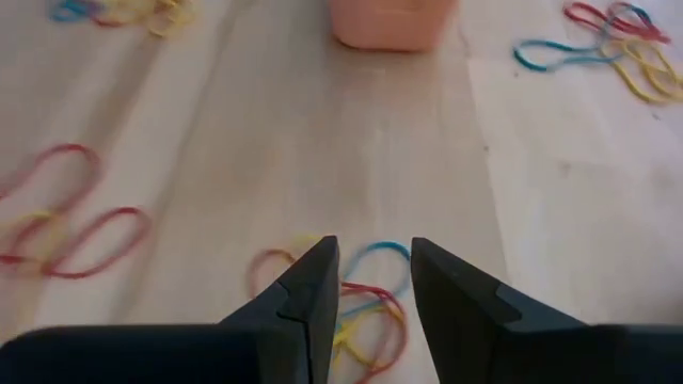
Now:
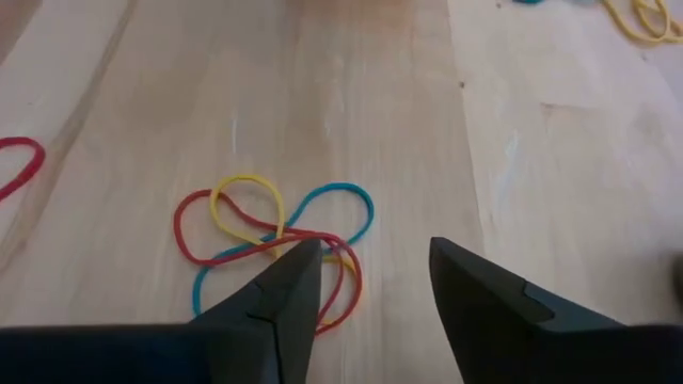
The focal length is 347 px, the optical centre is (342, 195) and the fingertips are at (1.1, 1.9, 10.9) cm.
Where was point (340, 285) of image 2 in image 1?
[389, 333]
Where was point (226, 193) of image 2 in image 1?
[289, 253]
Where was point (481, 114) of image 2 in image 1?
[505, 175]
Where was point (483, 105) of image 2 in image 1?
[506, 166]
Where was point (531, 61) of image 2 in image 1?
[548, 124]
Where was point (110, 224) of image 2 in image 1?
[197, 281]
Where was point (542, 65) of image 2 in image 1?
[559, 127]
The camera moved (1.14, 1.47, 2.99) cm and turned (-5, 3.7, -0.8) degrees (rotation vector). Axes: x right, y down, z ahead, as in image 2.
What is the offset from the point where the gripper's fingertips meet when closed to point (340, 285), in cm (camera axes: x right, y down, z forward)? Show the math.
Match in image 1: (389, 333)
Lens distortion: small
Without the rotation = (389, 333) rotated by (5, -3.7, 0.8) degrees = (364, 299)
Shift in x = 364 - 340 = 24 px
Pixels from centre = 364 - 342 = 22 px
Depth = (focal length * move right - pixels from centre * move ahead) / shift = (347 * 1.14 - 22 * 2.99) / 24 = (395.58 - 65.78) / 24 = 329.8 / 24 = 13.7 cm
Right of the camera = (x - centre x) * depth / focal length = (340 - 342) * 13.7 / 347 = -0.1 cm
Down from the camera = (y - centre y) * depth / focal length = (285 - 195) * 13.7 / 347 = 3.6 cm
Offset = (right, down, depth) - fingertips = (-0.1, 3.6, 13.7) - (1.1, 1.9, 10.9) = (-1.2, 1.7, 2.8) cm
Is that point where the fingertips would close? no
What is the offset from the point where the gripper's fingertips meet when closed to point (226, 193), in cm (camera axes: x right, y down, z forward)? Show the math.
Match in image 1: (289, 253)
Lens distortion: small
Without the rotation = (289, 253) rotated by (5, -3.7, 0.8) degrees = (266, 222)
Shift in x = 266 - 226 = 40 px
Pixels from centre = 266 - 342 = -76 px
Depth = (focal length * move right - pixels from centre * move ahead) / shift = (347 * 1.14 - (-76) * 2.99) / 40 = (395.58 - (-227.24)) / 40 = 622.82 / 40 = 15.6 cm
Right of the camera = (x - centre x) * depth / focal length = (226 - 342) * 15.6 / 347 = -5.2 cm
Down from the camera = (y - centre y) * depth / focal length = (193 - 195) * 15.6 / 347 = -0.1 cm
Offset = (right, down, depth) - fingertips = (-5.2, -0.1, 15.6) - (1.1, 1.9, 10.9) = (-6.3, -2.0, 4.7) cm
Is that point where the fingertips would close? no
